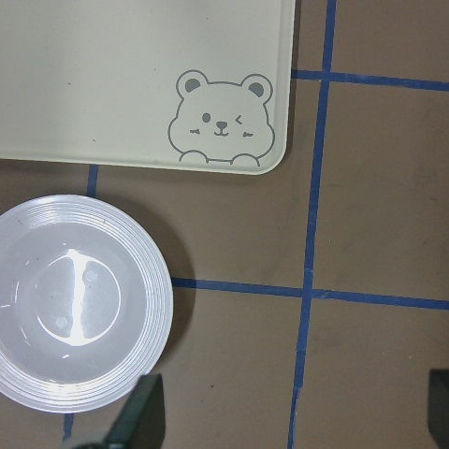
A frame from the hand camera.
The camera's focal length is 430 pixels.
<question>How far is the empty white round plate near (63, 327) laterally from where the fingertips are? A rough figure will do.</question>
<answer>0.23 m to the left</answer>
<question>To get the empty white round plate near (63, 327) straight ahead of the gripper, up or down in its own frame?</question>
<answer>down</answer>
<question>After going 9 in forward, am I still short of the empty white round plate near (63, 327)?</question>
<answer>yes</answer>
